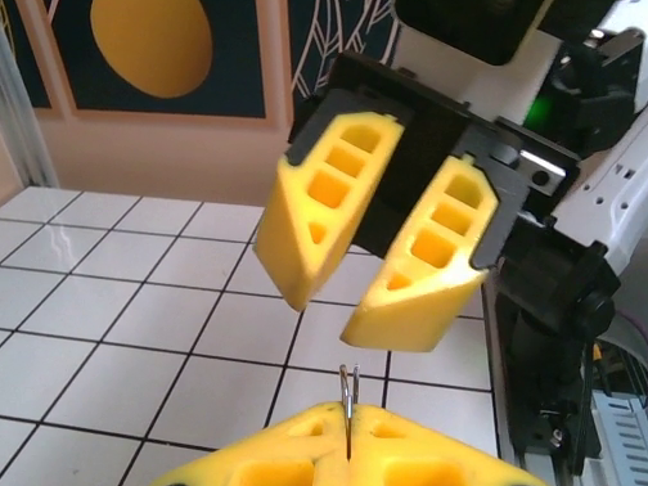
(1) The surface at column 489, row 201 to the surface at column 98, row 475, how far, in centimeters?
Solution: 40.4 cm
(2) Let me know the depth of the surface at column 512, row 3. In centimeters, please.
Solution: 13.8 cm
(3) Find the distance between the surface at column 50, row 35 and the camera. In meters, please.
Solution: 0.743 m
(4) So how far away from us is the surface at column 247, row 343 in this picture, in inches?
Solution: 20.8 in
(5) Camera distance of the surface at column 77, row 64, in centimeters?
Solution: 76.1 cm
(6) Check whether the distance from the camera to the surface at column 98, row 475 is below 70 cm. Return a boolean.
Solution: True
